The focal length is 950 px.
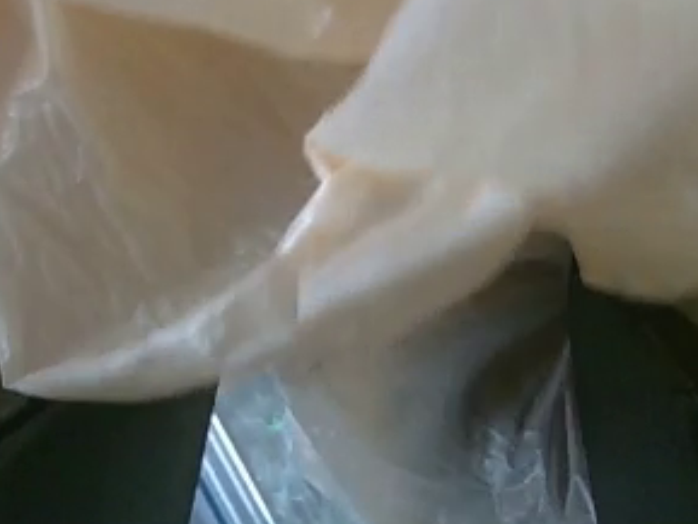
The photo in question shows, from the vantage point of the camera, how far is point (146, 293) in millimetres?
119

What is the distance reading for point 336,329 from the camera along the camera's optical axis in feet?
0.366

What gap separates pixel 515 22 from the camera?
0.334 ft

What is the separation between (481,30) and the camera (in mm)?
103

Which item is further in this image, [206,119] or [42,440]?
[206,119]

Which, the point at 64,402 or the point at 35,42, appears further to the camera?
the point at 35,42

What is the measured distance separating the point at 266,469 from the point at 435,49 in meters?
0.350

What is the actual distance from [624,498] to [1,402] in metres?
0.066

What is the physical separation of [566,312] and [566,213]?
0.115 feet

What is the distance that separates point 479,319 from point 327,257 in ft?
0.122

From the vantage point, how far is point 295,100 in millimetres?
120

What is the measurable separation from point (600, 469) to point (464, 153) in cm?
4.6

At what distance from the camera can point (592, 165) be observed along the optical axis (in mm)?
103

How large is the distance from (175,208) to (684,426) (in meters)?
0.066

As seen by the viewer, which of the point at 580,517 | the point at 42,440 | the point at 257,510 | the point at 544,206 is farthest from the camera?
the point at 257,510

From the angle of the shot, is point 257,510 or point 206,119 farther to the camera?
point 257,510

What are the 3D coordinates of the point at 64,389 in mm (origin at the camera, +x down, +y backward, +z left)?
(12, -93, 27)

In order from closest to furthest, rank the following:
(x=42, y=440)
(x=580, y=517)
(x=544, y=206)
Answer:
(x=42, y=440) < (x=544, y=206) < (x=580, y=517)

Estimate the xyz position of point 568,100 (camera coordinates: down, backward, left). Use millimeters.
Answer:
(-18, -102, -24)

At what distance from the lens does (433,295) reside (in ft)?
0.366

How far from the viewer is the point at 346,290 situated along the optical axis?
10.9 cm

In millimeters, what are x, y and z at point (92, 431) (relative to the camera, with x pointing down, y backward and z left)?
(16, -97, 25)

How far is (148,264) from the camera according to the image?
0.118m
